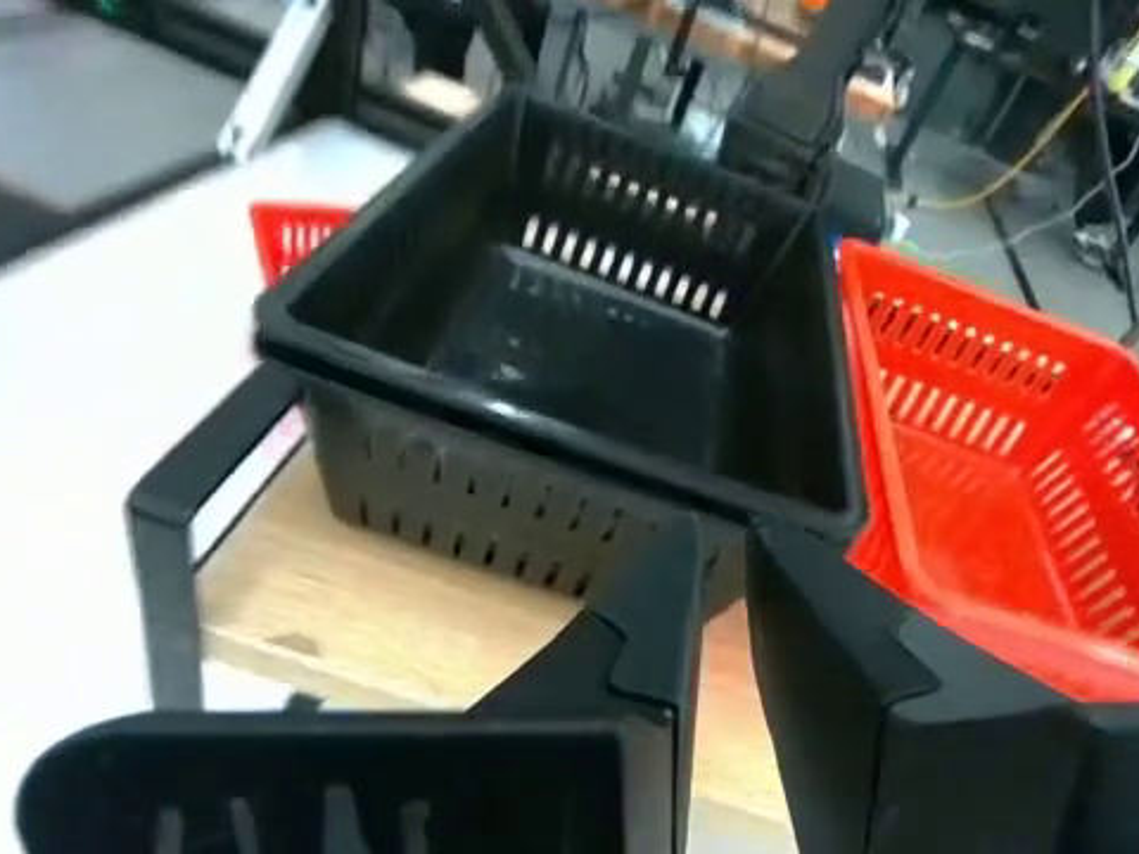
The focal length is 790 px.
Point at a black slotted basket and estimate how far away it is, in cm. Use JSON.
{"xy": [554, 333], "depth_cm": 25.5}
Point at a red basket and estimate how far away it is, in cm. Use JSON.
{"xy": [1064, 532], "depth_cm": 26.4}
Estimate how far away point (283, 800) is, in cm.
3.8
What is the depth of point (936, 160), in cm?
350.7
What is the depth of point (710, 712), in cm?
17.2
